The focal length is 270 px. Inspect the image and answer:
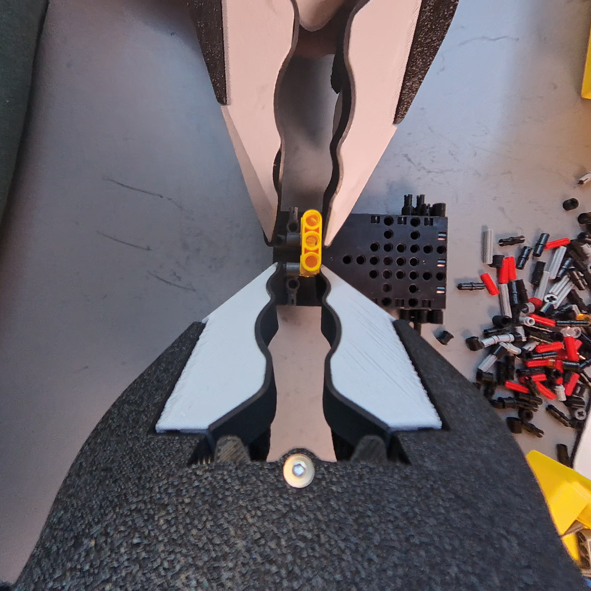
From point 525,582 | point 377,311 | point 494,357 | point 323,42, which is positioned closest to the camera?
point 525,582

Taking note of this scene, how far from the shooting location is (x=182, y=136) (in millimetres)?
189

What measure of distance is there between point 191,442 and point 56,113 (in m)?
0.25

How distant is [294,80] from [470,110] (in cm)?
12.5

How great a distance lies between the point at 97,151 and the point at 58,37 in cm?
8.3

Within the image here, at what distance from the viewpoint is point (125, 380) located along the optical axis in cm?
18.5

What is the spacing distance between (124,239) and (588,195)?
323 mm

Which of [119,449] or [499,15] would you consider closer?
[119,449]

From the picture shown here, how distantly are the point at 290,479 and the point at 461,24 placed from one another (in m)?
0.29

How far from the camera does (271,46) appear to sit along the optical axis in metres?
0.10

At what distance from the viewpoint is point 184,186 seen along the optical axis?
7.43 inches

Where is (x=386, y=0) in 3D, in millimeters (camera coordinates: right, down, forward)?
(32, -103, 95)

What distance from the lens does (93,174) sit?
0.19 metres

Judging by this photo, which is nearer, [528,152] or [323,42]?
[323,42]

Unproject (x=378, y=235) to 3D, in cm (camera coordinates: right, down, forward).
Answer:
(5.0, -3.5, 16.2)

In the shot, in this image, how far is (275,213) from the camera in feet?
0.44

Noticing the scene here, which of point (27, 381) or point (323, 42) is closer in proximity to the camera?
point (323, 42)

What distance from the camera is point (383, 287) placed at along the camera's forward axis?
0.17 m

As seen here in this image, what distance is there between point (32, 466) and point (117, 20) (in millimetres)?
306

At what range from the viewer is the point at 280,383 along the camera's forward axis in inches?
7.28

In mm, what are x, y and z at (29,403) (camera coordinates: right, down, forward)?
(-176, 72, 185)

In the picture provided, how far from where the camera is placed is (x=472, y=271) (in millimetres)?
186

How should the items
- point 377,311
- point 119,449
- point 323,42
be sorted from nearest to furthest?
point 119,449
point 377,311
point 323,42
